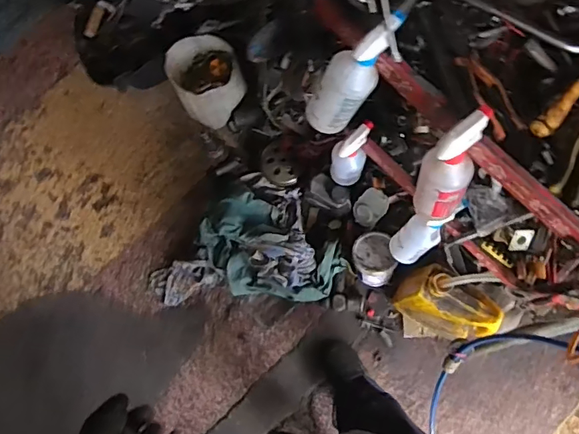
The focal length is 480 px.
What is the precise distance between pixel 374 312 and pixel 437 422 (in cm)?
34.4

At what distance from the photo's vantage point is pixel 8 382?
4.496 ft

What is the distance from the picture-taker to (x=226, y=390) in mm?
1337

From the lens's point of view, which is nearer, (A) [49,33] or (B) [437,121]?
(B) [437,121]

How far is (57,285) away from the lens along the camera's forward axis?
142.5 cm

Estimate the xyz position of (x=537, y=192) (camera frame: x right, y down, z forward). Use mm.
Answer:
(331, -32, 625)

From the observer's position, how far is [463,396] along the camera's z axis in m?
1.311

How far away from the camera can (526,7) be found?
2.292 feet

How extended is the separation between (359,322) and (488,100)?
2.674 feet

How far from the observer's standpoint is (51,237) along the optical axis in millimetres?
1458

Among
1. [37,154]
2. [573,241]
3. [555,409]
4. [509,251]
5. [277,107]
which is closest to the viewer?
[573,241]

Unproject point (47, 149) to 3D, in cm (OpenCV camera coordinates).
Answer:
(-74.5, -20.7, 152.7)

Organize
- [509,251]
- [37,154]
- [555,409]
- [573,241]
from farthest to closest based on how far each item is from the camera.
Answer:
[37,154] > [555,409] > [509,251] > [573,241]

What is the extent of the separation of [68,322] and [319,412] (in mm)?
739

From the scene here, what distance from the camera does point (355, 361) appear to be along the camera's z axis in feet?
4.192

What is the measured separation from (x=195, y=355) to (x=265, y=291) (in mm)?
273

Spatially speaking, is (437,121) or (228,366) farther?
(228,366)

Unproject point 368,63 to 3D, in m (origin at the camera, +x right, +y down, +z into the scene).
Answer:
(0.109, -0.211, 0.658)

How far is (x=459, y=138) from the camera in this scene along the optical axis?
0.616 m

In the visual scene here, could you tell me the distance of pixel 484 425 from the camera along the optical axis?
1.300 m

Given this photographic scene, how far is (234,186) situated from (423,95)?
768mm

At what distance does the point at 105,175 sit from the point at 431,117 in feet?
3.612

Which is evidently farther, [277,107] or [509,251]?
[277,107]
